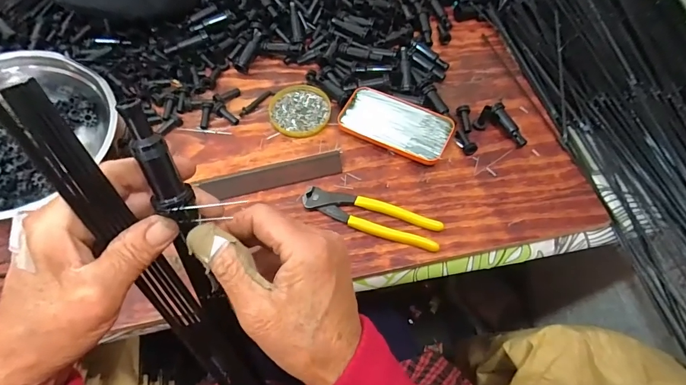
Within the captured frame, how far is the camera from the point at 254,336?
22.4cm

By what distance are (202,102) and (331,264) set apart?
1.311ft

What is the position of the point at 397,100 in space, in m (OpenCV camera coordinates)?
(0.076, -0.129, 0.546)

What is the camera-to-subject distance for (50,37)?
590 millimetres

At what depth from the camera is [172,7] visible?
1.948 ft

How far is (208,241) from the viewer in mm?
229

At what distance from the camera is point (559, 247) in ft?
1.591

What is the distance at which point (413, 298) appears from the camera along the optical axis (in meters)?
1.178

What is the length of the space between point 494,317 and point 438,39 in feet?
2.783

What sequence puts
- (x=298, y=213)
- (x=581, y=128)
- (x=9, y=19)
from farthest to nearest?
(x=9, y=19), (x=581, y=128), (x=298, y=213)

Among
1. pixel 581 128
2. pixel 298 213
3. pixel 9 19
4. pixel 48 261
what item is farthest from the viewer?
pixel 9 19

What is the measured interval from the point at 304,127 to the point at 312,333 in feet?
1.173

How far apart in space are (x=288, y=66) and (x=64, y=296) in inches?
18.73

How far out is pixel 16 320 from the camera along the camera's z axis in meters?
0.195

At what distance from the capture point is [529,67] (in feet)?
1.938

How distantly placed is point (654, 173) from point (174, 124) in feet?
2.096

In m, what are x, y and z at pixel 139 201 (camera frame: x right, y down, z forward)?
(-0.128, 0.006, 0.245)

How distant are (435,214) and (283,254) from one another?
0.287 metres

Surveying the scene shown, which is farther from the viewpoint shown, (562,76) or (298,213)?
(562,76)

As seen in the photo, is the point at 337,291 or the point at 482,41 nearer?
the point at 337,291

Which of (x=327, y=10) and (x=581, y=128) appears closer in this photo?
(x=581, y=128)

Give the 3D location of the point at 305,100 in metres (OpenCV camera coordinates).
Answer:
(-0.054, -0.131, 0.555)

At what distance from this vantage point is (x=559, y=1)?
1.976 ft
